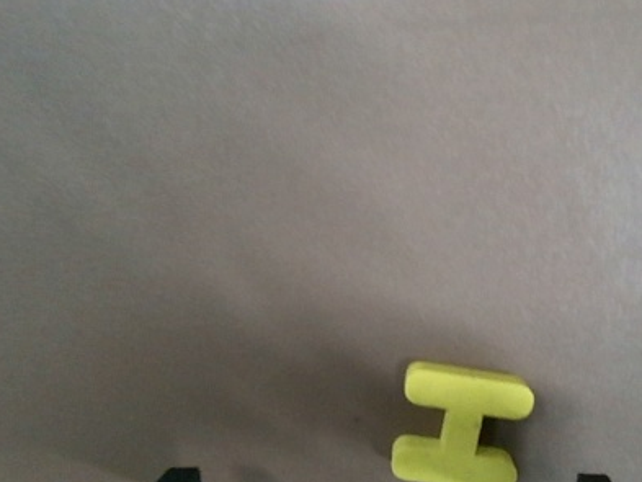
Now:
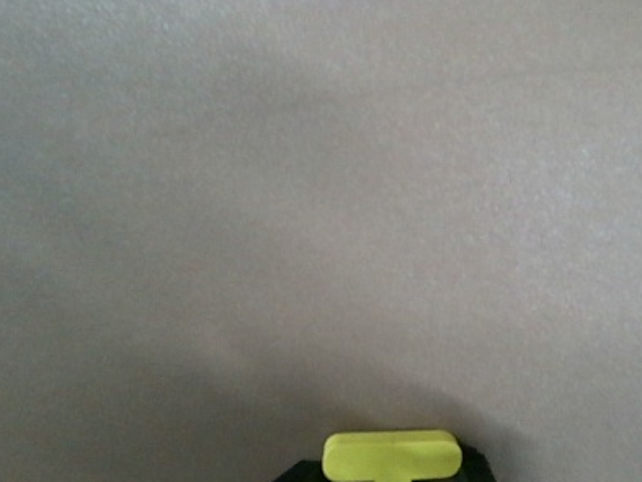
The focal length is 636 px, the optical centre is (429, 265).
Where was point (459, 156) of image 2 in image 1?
[557, 98]
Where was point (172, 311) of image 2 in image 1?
[273, 224]
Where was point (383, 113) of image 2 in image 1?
[488, 51]
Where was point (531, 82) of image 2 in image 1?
[632, 32]
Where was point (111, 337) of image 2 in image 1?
[215, 244]
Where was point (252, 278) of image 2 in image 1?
[350, 200]
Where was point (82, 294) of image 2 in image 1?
[191, 202]
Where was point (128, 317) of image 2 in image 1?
[232, 227]
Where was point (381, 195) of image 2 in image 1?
[479, 130]
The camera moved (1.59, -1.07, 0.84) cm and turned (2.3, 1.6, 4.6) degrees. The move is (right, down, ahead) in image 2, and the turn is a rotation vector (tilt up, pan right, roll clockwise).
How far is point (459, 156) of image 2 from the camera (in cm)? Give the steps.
Match in image 1: (557, 98)
Lens distortion: small
Without the rotation = (557, 98) rotated by (-2.3, -1.6, -4.6) degrees = (525, 117)
Parallax in x = 525 − 459 = 66 px
Pixels from centre = 525 − 429 = 96 px
Depth = (focal length × move right − pixels from centre × move ahead) ÷ parallax = (636 × 1.59 − 96 × 0.84) ÷ 66 = (1011.24 − 80.64) ÷ 66 = 930.6 ÷ 66 = 14.1 cm
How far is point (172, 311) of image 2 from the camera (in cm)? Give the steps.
Match in image 1: (273, 224)
Lens distortion: small
Without the rotation = (273, 224) rotated by (-2.3, -1.6, -4.6) degrees = (252, 263)
Parallax in x = 252 − 172 = 80 px
Pixels from centre = 252 − 429 = -177 px
Depth = (focal length × move right − pixels from centre × move ahead) ÷ parallax = (636 × 1.59 − (-177) × 0.84) ÷ 80 = (1011.24 − (-148.68)) ÷ 80 = 1159.92 ÷ 80 = 14.5 cm
